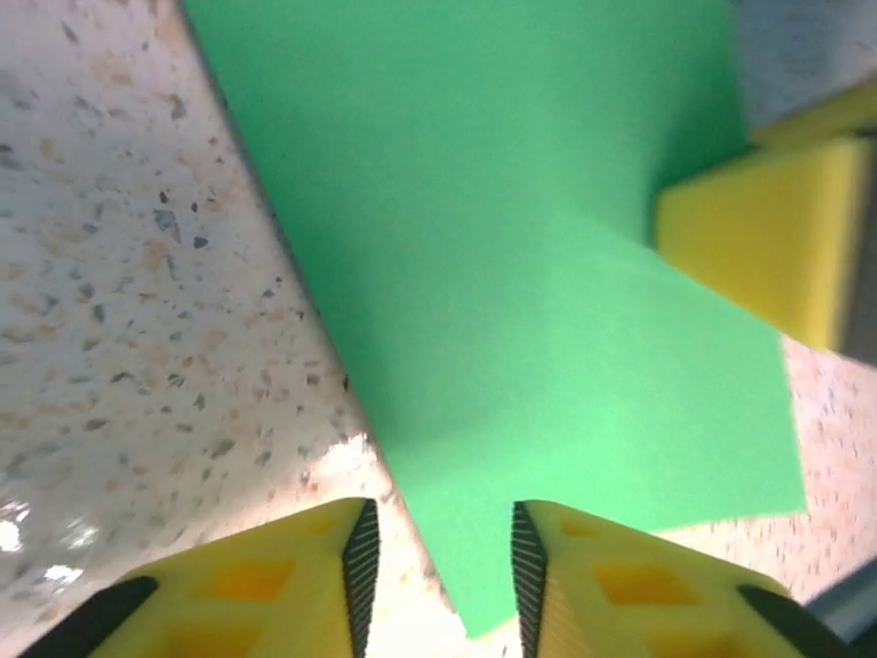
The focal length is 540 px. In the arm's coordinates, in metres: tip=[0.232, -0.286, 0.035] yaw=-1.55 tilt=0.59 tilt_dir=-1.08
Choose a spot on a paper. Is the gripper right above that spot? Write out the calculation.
Paper: pixel (521, 247)
Where the gripper would land: (385, 464)
Error right in the image ≈ 0.031 m
Error up in the image ≈ 0.046 m
Image right, in the arm's axes = (cos(yaw), sin(yaw)) = (cos(-1.55), sin(-1.55)) = (0.021, -1.000)
Image up, in the arm's axes = (-sin(yaw), cos(yaw)) = (1.000, 0.021)
Move = error right · image right + error up · image up = 0.031 · (0.021, -1.000) + 0.046 · (1.000, 0.021) = (0.047, -0.030) m
Target = tip + move = (0.232, -0.286) + (0.047, -0.030) = (0.279, -0.316) m
Length of the move = √(0.047² + (-0.030)²) = 0.056 m
Lined up (within 0.02 m)? 0.056 ≥ 0.02, so no
